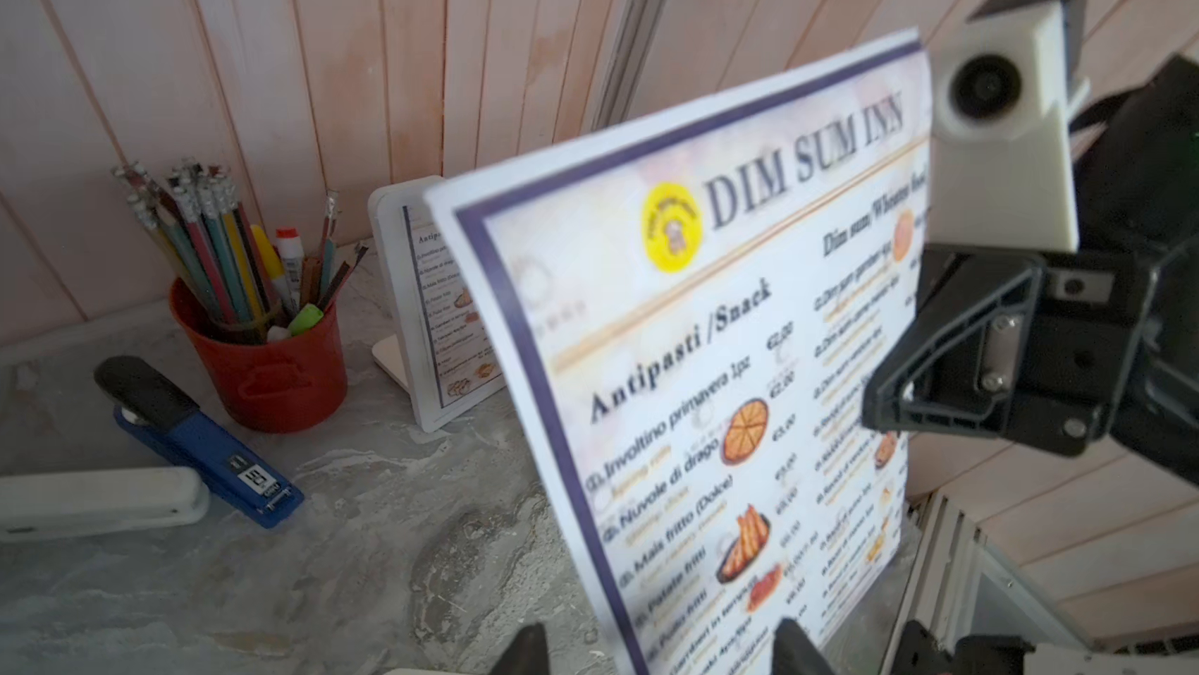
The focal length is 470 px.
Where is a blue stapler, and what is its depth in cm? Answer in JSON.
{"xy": [160, 416], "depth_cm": 32.9}
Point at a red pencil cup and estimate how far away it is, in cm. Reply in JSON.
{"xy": [278, 384], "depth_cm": 34.8}
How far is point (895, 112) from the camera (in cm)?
13.0
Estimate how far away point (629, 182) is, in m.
0.082
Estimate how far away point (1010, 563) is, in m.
0.659
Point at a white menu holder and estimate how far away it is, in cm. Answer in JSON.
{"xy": [438, 357], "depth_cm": 40.5}
